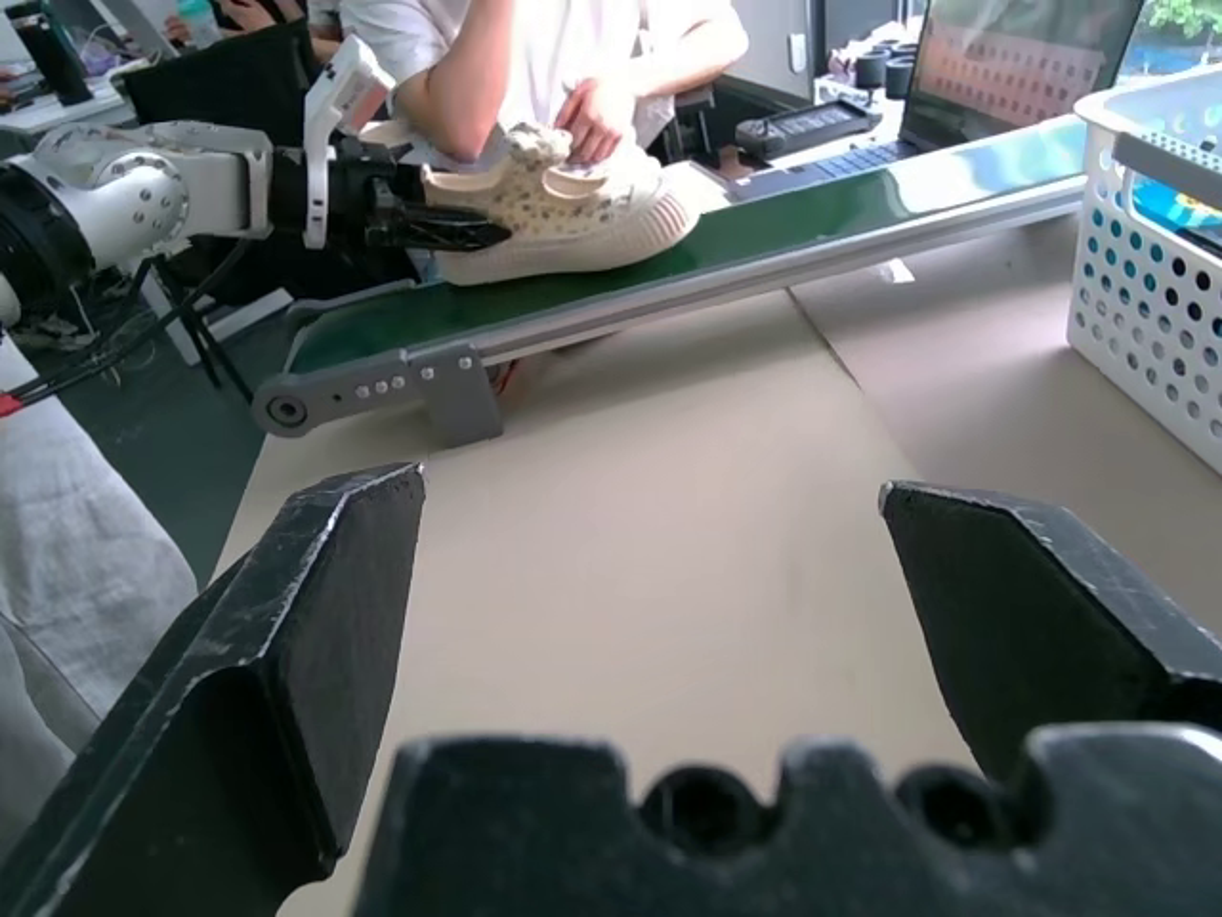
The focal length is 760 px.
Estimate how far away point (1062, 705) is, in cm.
6.7
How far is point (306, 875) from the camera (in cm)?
6.8
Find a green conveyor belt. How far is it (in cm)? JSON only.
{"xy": [778, 220], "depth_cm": 45.6}
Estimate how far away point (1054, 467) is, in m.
0.356
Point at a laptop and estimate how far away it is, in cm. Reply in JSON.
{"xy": [1003, 65], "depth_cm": 81.6}
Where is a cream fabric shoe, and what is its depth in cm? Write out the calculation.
Location: (579, 220)
Edges: (554, 131), (569, 271)
Apparent span = sqrt((569 - 554)^2 + (271 - 131)^2) = 141 px
Physical span ≈ 8.2 cm
Distance = focal length * physical span / apparent span = 760 * 8.2 / 141 = 44.2 cm
